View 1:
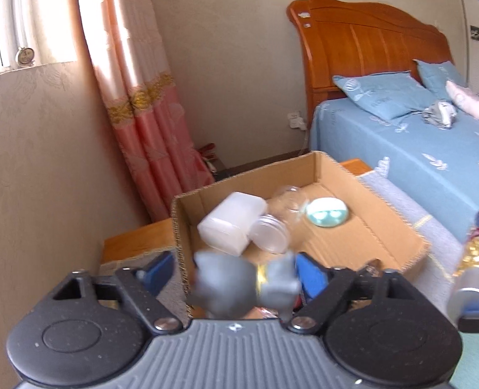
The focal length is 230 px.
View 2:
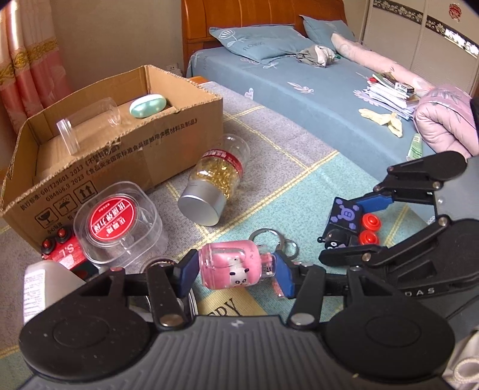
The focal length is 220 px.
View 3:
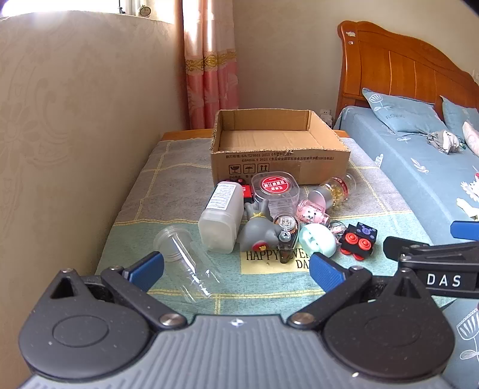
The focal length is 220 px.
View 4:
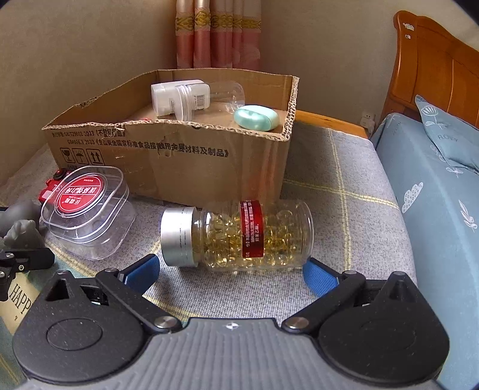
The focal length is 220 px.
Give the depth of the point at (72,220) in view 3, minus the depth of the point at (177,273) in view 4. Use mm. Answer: 104 millimeters
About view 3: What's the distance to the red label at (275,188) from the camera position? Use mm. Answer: ~344 millimeters
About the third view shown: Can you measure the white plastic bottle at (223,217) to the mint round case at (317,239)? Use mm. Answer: ~131 millimeters
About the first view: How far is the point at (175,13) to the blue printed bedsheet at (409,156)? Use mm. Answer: ~1204 millimeters
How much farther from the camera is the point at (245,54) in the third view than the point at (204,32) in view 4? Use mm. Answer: 706 millimeters
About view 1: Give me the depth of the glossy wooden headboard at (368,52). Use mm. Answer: ~1048 millimeters
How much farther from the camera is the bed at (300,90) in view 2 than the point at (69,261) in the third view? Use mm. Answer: 463 millimeters
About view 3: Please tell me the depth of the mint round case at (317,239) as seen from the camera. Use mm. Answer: ~286 millimeters
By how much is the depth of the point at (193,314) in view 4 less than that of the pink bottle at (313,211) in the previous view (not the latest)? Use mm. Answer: 192 millimeters
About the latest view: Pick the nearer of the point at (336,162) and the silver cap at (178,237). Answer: the silver cap at (178,237)
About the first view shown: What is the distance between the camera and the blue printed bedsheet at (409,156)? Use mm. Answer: ~637 millimeters
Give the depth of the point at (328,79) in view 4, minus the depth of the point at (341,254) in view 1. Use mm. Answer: 739 millimeters
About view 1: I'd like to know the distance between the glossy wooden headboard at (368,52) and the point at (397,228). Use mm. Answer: ~1347 millimeters
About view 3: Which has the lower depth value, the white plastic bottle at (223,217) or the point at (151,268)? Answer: the point at (151,268)
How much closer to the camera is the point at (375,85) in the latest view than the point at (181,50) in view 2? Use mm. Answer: 241 millimeters
